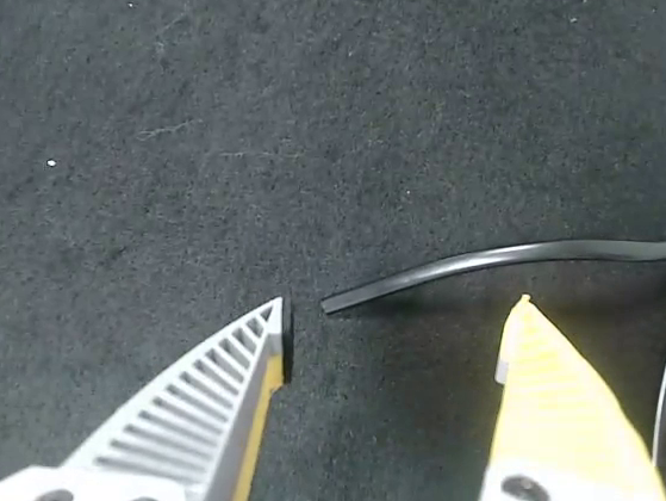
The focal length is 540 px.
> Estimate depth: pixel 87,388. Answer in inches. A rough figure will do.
Seen from the camera, pixel 87,388 lies at a depth of 6 inches.
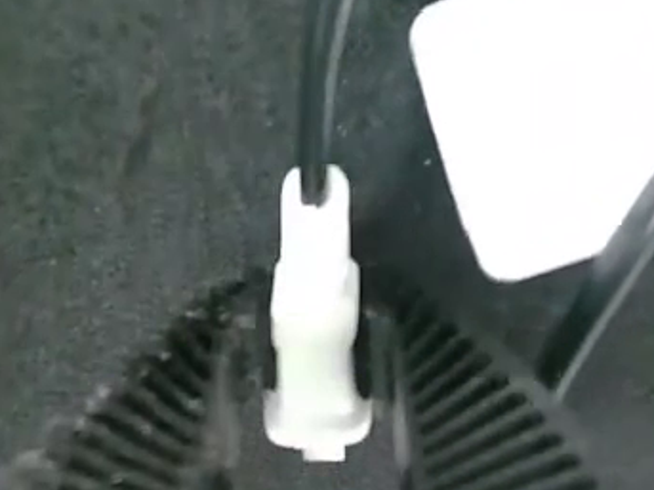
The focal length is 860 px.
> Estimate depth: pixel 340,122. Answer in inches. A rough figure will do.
Seen from the camera, pixel 340,122 lies at a depth of 5 inches.
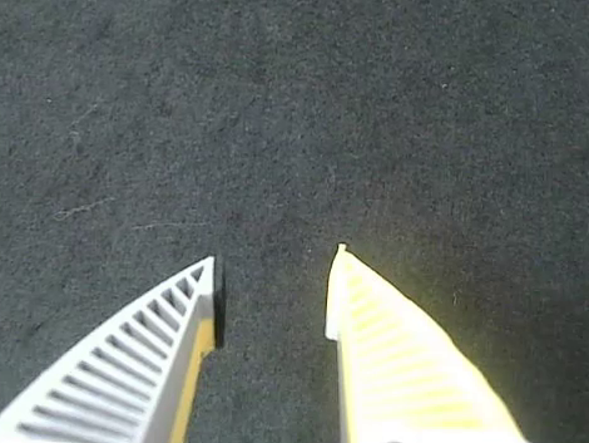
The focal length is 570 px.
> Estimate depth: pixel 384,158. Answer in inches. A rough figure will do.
Seen from the camera, pixel 384,158 lies at a depth of 8 inches.
